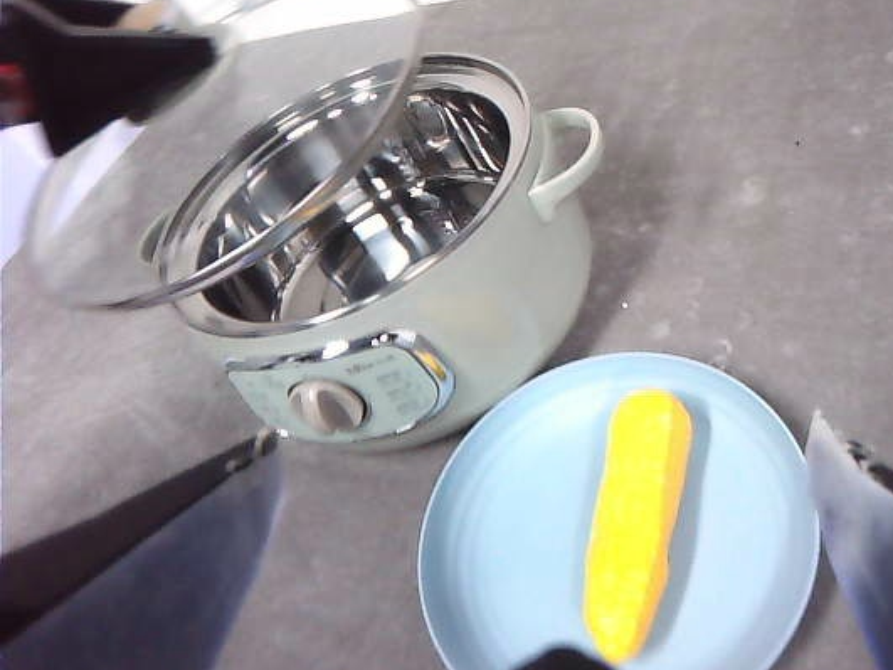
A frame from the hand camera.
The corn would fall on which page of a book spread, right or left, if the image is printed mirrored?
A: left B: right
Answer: A
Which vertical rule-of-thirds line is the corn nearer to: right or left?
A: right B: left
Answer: A
